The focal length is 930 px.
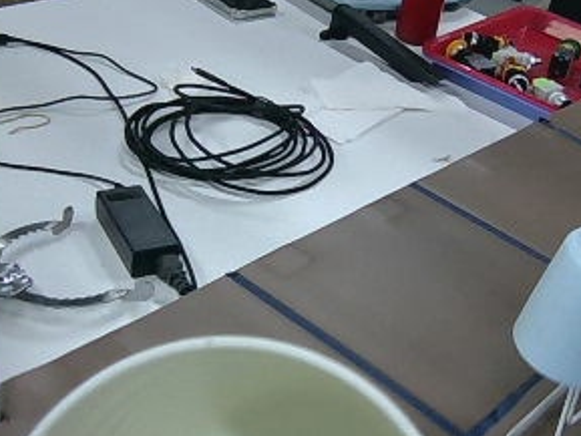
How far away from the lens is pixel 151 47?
49.88 inches

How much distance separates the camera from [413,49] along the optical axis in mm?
1319

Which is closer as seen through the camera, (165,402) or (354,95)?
(165,402)

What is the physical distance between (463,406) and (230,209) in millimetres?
390

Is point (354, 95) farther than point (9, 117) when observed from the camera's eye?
Yes

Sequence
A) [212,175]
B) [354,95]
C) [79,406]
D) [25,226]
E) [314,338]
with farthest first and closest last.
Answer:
[354,95] > [212,175] > [25,226] > [314,338] > [79,406]

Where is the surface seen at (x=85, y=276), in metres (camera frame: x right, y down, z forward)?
(-0.181, 0.052, 0.855)

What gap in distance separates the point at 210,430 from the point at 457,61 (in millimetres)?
1164

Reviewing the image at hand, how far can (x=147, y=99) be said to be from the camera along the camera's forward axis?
3.764ft

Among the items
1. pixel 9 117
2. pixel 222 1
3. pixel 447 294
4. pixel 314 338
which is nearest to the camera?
pixel 314 338

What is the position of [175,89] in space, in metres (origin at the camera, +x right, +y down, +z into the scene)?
(-0.138, -0.157, 1.160)

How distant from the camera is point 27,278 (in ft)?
2.719

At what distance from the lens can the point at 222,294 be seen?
737 mm

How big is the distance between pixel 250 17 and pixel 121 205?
1.863ft

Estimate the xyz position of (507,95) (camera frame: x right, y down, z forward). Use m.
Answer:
(0.289, -0.164, 1.224)

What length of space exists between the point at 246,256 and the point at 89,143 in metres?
0.253

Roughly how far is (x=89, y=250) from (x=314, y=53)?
0.554 meters

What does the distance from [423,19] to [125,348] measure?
0.864 metres

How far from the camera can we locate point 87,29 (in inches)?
50.73

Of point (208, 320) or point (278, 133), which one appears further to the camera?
point (278, 133)

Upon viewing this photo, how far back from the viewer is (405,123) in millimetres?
1179

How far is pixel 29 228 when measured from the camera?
2.932 ft

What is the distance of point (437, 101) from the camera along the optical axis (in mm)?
1241
